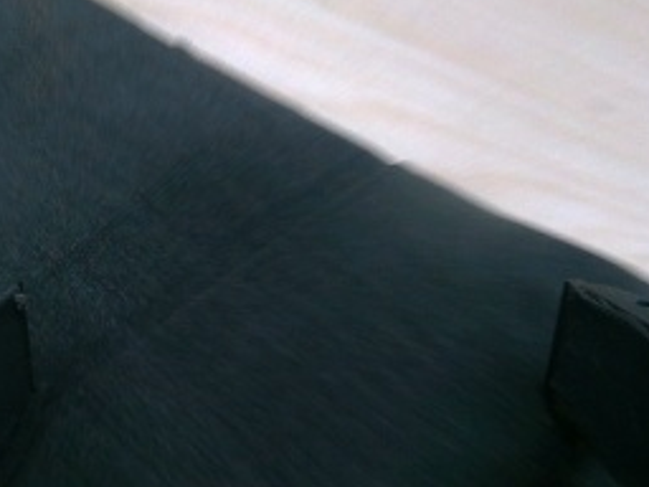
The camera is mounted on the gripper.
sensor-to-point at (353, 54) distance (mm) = 169
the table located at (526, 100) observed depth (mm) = 166
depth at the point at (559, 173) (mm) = 156
